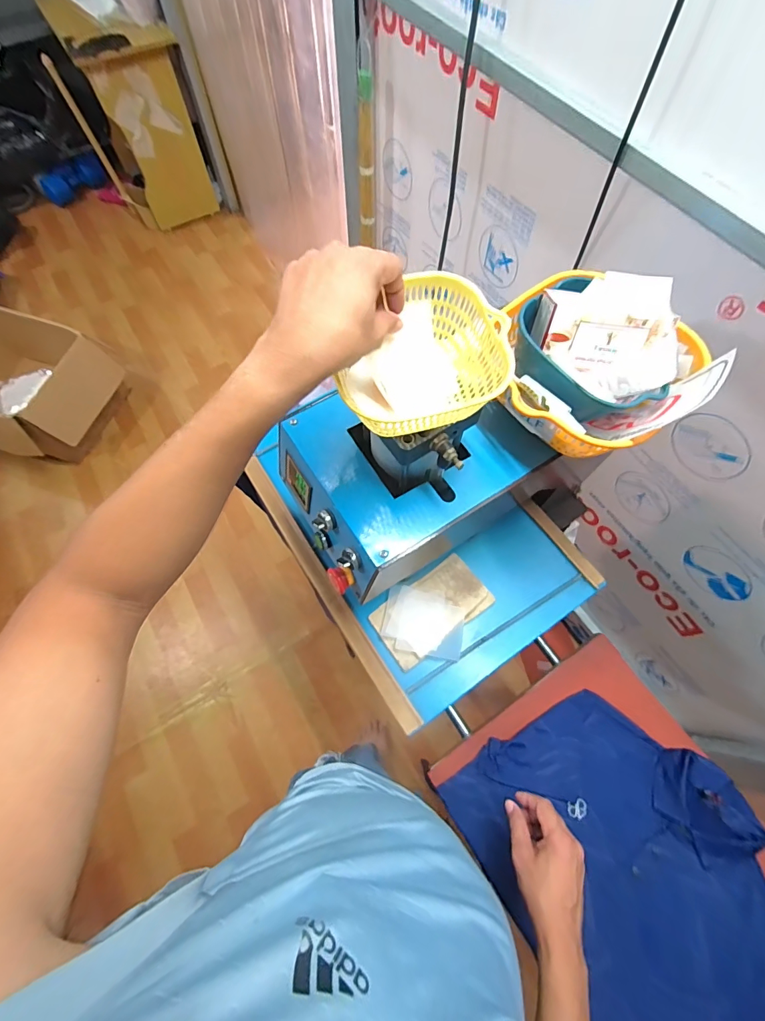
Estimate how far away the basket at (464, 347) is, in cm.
42.4
